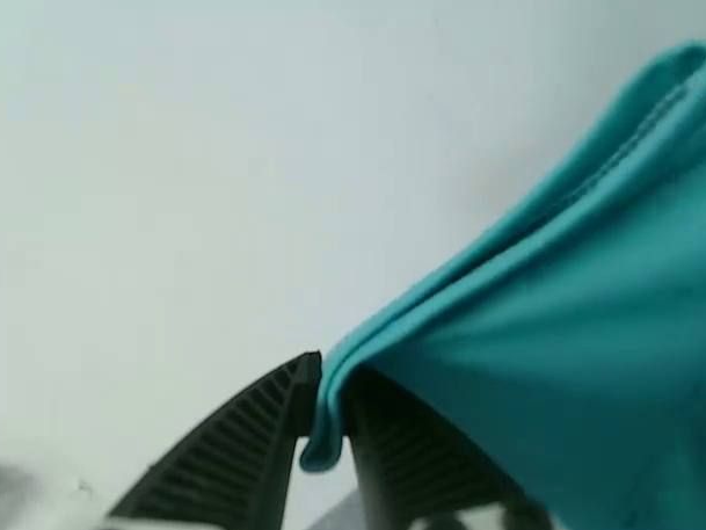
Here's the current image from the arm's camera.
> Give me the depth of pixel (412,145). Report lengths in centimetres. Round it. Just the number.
27
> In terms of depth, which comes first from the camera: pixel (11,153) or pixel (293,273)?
pixel (11,153)
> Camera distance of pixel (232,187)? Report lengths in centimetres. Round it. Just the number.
26
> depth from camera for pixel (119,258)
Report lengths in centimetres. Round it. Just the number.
28
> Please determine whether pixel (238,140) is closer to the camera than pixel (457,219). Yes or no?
yes
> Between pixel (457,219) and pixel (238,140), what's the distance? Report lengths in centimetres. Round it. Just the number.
13
